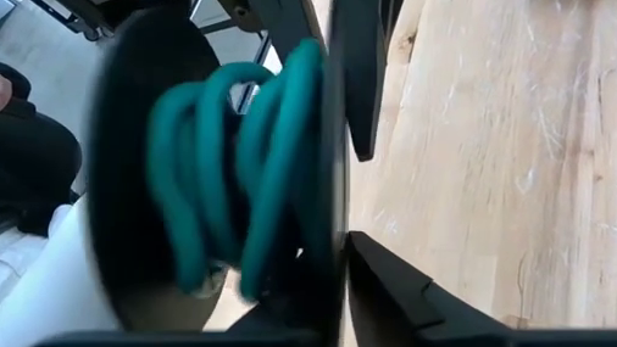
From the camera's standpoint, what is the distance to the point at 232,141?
0.306 feet

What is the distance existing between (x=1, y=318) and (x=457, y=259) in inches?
23.87

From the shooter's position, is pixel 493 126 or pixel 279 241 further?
pixel 493 126

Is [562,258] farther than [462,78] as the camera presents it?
No

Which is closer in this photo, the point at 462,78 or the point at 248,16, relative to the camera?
the point at 248,16

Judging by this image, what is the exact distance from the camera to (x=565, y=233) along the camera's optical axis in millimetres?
224

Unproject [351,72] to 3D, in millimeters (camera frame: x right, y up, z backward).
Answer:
(11, 25, -101)

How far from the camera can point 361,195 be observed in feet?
1.011

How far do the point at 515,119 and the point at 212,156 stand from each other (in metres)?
0.246

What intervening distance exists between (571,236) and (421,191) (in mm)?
93

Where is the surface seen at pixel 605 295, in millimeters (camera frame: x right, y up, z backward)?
(151, -62, -201)

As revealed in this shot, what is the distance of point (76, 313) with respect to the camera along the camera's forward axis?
481 millimetres

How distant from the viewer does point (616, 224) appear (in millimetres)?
213

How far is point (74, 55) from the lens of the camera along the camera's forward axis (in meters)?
3.461

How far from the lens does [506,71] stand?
29.2 cm

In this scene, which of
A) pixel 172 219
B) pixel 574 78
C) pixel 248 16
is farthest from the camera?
pixel 574 78

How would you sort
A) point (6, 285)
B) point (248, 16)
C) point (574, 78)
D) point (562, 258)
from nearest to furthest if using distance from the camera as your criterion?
point (248, 16)
point (562, 258)
point (574, 78)
point (6, 285)

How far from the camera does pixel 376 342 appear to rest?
0.256 feet

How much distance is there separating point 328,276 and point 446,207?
21.2cm

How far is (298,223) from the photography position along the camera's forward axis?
87mm

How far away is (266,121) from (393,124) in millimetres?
249

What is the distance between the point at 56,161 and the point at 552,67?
878 millimetres

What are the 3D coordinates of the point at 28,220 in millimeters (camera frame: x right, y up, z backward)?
(-535, -91, -730)
